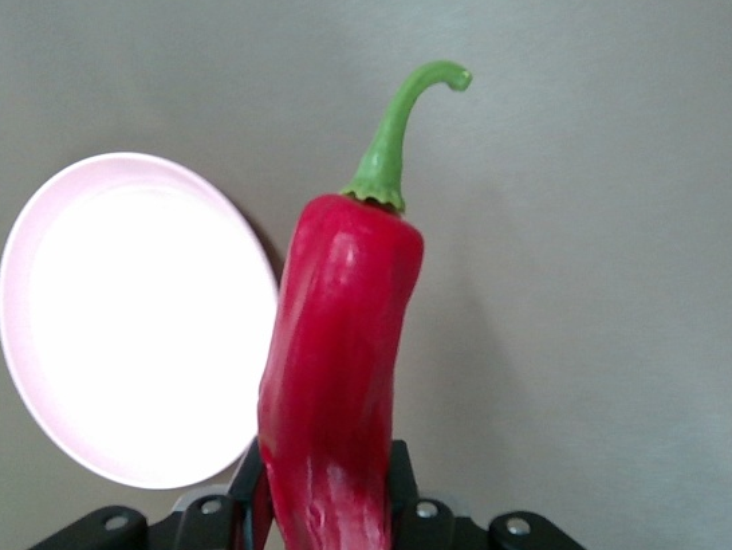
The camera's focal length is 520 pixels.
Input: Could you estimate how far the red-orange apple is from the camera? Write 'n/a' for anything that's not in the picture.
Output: n/a
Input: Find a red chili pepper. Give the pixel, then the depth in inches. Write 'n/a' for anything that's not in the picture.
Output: [338, 393], 4.6 inches
